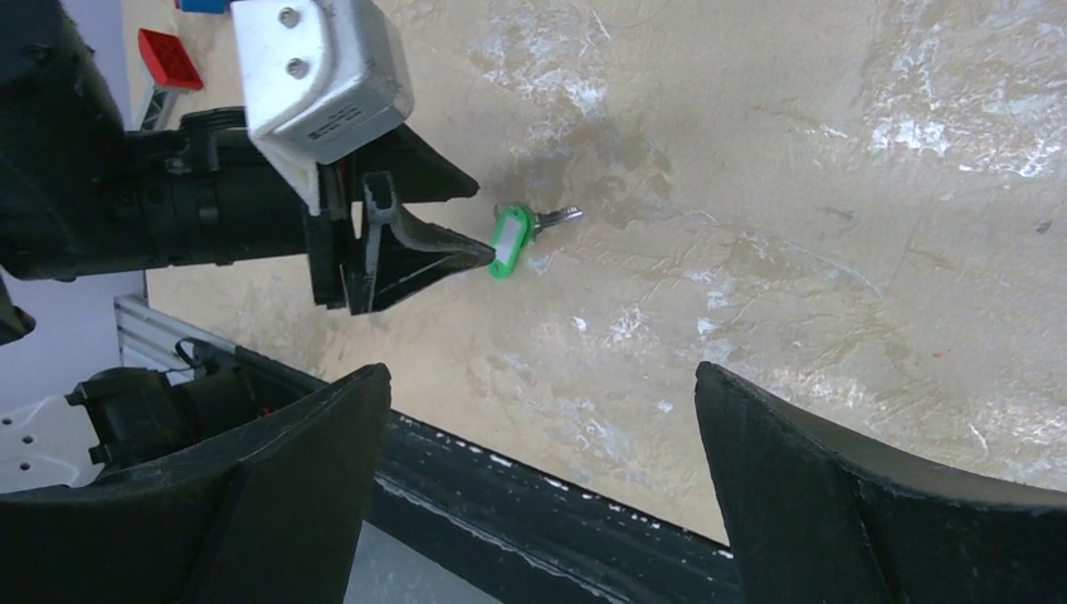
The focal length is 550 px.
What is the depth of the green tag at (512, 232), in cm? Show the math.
Actual span ≈ 4.6 cm
Endpoints: (502, 276), (519, 207)
Span in the image = √((519 - 502)² + (276 - 207)²) = 71 px
Depth = focal length · actual span / span in the image = 550 · 4.6 / 71 = 35.6 cm
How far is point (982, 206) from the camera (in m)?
0.226
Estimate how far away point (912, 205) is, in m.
0.239
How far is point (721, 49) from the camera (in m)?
0.270
